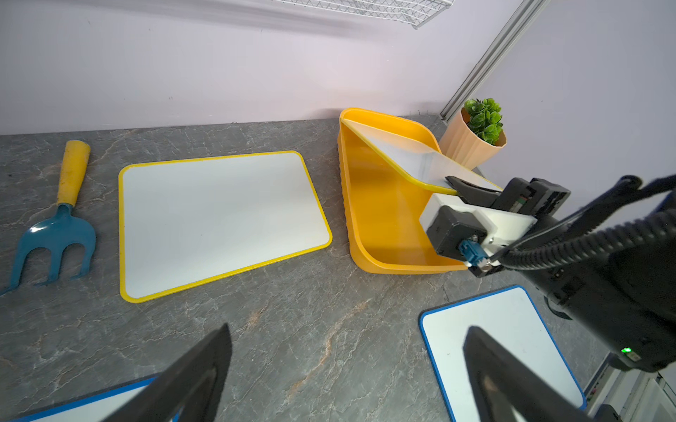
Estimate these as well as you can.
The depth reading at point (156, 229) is 34.7 cm.
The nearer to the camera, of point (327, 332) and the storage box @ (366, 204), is point (327, 332).
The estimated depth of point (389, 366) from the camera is 35.9 cm.
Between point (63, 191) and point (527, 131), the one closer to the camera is point (63, 191).
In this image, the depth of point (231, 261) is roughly 35.8 cm.
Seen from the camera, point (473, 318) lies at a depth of 44.5 cm.
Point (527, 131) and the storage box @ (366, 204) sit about 51.7 cm from each other.
